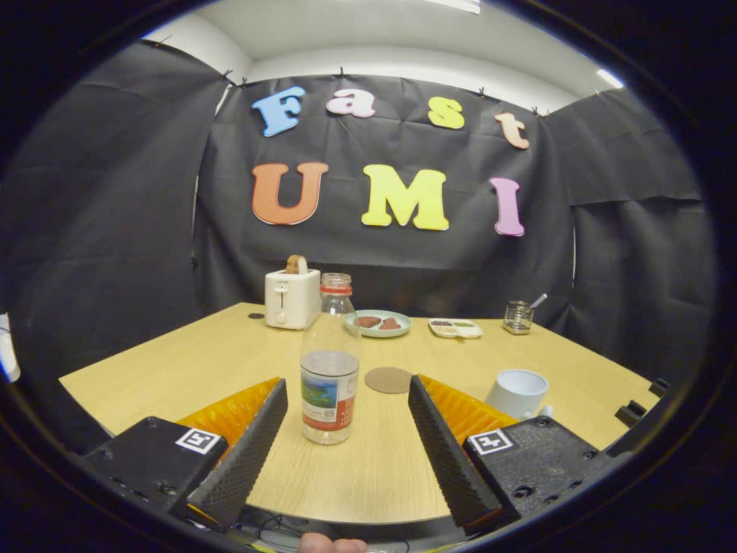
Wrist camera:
1. Determine the additional camera distance of the surface at (362, 164) over the bottle near (330, 369). In cm, please. Say it as you would aloud.
seventy-three centimetres
